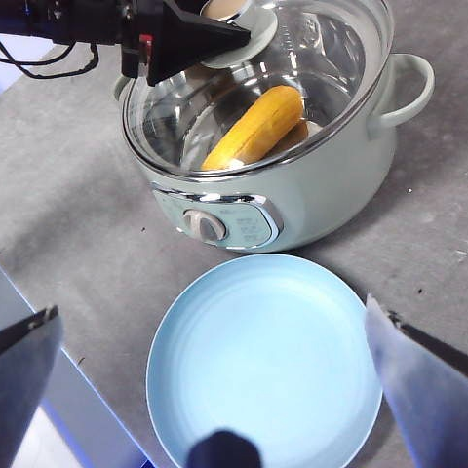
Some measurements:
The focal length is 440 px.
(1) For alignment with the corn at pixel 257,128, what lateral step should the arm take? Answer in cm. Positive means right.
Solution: 4
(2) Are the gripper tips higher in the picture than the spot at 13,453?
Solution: yes
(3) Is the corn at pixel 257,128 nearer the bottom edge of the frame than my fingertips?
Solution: no
